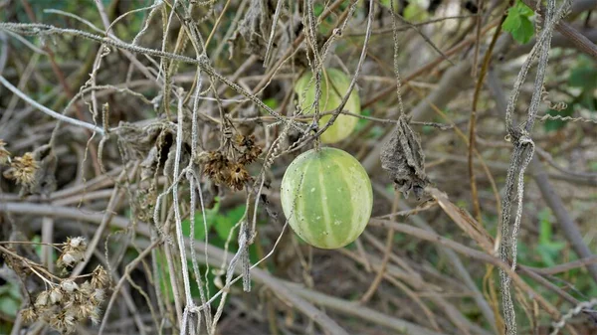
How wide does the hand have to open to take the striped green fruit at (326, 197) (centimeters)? 5.7 centimeters.
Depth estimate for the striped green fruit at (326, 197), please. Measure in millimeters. 582 millimeters.
